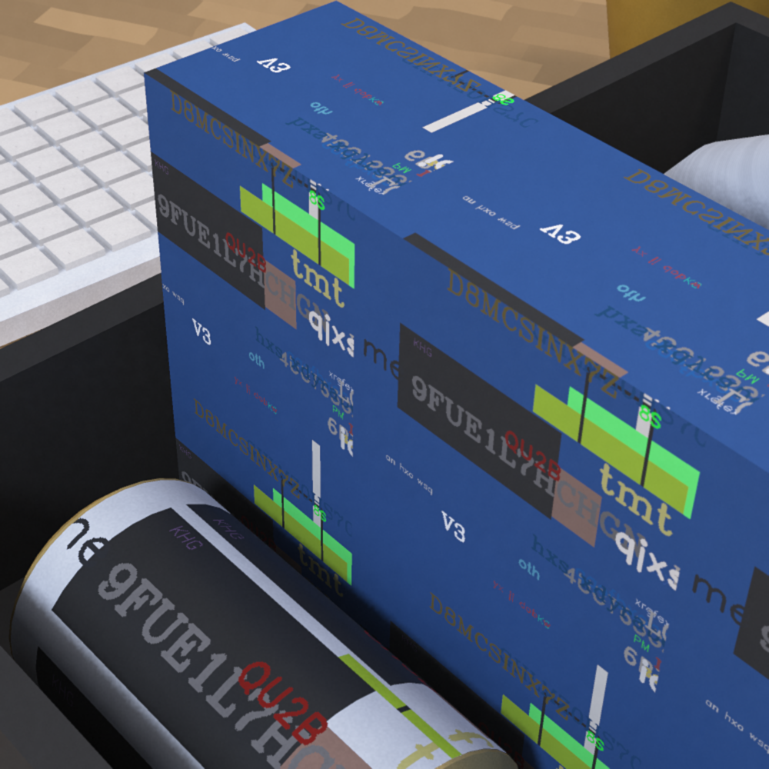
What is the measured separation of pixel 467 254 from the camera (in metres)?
0.310

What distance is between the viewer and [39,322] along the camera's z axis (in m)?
0.543

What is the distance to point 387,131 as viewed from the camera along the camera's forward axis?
0.346 meters

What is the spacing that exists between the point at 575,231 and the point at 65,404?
6.86 inches

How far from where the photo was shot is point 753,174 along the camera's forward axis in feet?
1.288

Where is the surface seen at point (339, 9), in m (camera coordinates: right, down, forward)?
(-0.011, -0.095, 0.392)

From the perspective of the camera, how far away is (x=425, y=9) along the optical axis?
0.737 metres

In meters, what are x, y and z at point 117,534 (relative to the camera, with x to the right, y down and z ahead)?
(-0.065, 0.036, 0.376)

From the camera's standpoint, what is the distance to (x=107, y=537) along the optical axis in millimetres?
376

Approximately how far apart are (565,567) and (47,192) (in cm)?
33.5

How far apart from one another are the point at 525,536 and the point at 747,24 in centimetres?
30.9

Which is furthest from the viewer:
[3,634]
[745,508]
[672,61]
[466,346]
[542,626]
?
[672,61]

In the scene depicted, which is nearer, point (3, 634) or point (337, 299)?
point (337, 299)

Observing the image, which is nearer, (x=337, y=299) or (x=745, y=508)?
(x=745, y=508)

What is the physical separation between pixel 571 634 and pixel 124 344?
16.7cm

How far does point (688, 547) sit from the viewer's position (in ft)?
0.939

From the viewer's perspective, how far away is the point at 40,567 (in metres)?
0.378

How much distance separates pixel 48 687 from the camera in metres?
0.379

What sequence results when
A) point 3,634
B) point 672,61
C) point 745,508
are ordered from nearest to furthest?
point 745,508, point 3,634, point 672,61

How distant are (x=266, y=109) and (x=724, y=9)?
28.1cm

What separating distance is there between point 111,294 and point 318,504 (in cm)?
19.6

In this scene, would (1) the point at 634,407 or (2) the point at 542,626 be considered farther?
(2) the point at 542,626

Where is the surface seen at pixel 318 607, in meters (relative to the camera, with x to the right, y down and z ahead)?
(-0.015, 0.053, 0.366)
